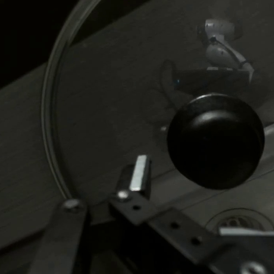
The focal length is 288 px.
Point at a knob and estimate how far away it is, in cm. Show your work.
Position in the image: (215, 145)
Opposite edges: (195, 182), (237, 97)
Size in pixels = √((237 - 195)² + (182 - 97)²) = 95 px
Physical size ≈ 5.2 cm
Distance = focal length × physical size / size in pixels = 288 × 5.2 / 95 = 15.8 cm
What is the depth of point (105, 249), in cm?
11.5
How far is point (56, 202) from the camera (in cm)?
25.6
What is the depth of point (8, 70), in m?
0.23
